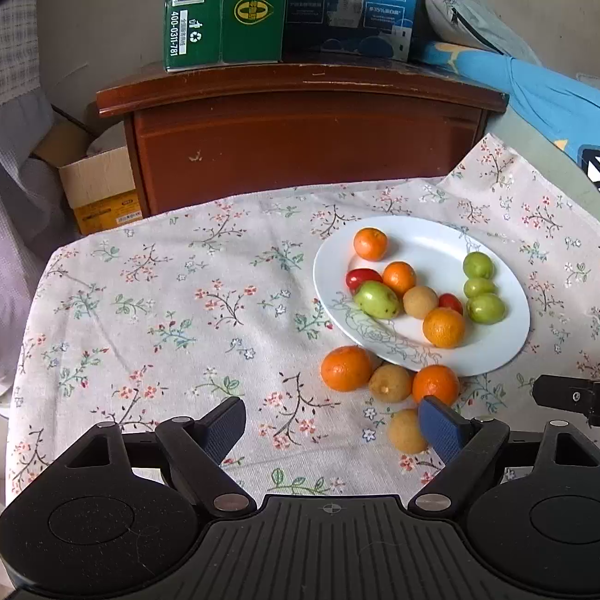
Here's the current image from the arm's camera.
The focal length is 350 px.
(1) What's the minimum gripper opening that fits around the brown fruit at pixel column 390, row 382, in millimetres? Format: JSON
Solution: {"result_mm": 28}
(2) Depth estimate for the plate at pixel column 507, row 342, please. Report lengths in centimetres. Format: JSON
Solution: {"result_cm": 26.5}
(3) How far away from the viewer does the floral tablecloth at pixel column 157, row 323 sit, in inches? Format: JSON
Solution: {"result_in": 10.3}
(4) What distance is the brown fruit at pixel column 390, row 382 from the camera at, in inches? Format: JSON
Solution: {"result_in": 8.7}
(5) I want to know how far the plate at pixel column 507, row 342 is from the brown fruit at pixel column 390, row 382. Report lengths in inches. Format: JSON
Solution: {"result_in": 4.8}
